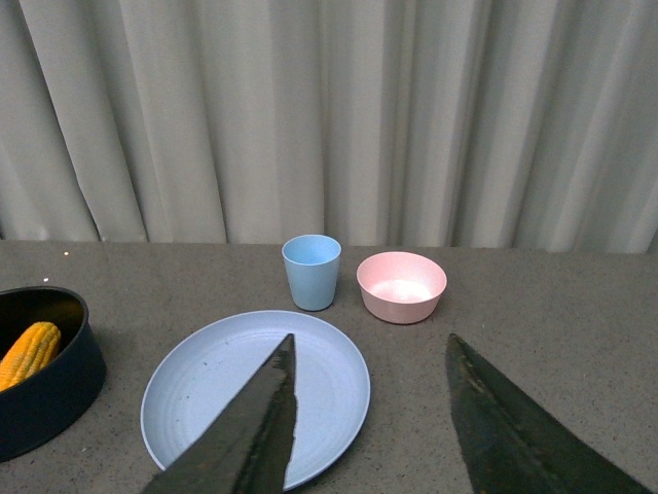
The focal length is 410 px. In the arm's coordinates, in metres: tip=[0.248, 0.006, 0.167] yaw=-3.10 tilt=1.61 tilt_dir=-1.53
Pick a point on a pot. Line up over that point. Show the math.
Pot: pixel (42, 376)
Going straight down, the gripper lands: below the picture
Offset right in the picture ≈ -0.274 m
Offset up in the picture ≈ 0.193 m
Picture right, in the arm's axes = (cos(yaw), sin(yaw)) = (cos(-3.10), sin(-3.10)) = (-0.999, -0.042)
Picture up, in the arm's axes = (-sin(yaw), cos(yaw)) = (0.042, -0.999)
Move = offset right × picture right + offset up × picture up = -0.274 × (-0.999, -0.042) + 0.193 × (0.042, -0.999) = (0.282, -0.181) m
Goal = tip + move = (0.248, 0.006) + (0.282, -0.181) = (0.530, -0.175) m
Distance to move = √(0.282² + (-0.181)²) = 0.335 m
Lined up already (within 0.02 m)? 0.335 ≥ 0.02, so no
